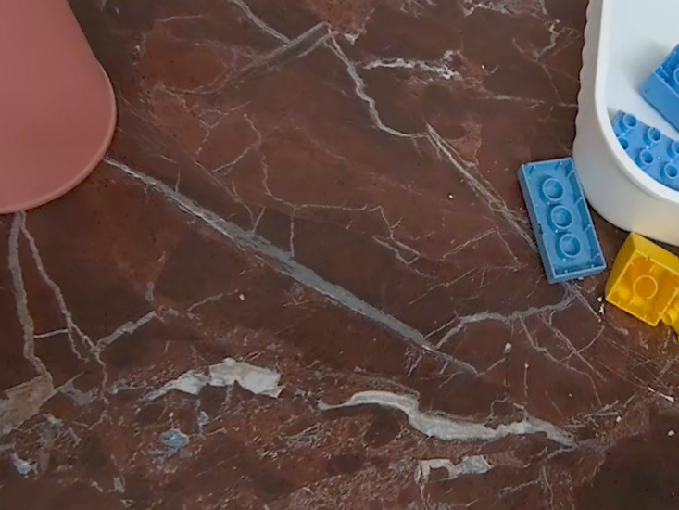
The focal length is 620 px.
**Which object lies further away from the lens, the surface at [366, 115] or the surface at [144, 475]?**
The surface at [366, 115]

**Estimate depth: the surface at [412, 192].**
33.9 cm

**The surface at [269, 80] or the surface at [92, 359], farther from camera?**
The surface at [269, 80]

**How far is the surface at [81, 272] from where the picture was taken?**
32.1 cm

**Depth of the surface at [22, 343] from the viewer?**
31.0 cm

